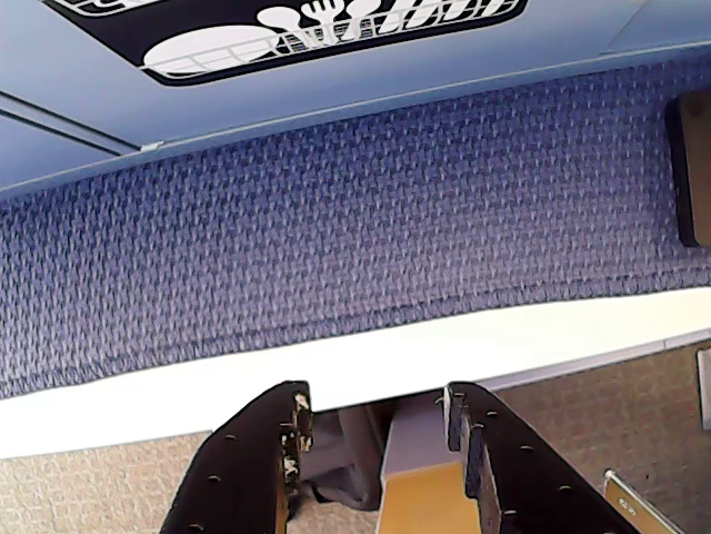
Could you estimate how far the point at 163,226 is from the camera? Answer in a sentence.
The point at 163,226 lies at roughly 32.4 cm from the camera.
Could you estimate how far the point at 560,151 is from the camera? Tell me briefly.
The camera depth at the point at 560,151 is 31.5 cm.
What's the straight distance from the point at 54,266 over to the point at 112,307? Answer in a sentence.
Between the point at 54,266 and the point at 112,307, the distance is 3.4 cm.
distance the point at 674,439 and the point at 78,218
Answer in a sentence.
Measured point to point, the point at 674,439 and the point at 78,218 are 89.0 cm apart.
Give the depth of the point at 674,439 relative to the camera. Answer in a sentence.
The range from the camera to the point at 674,439 is 97.8 cm.
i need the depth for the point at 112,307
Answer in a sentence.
As far as I can tell, the point at 112,307 is 32.8 cm from the camera.
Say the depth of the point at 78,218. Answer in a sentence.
The distance between the lens and the point at 78,218 is 32.6 cm.
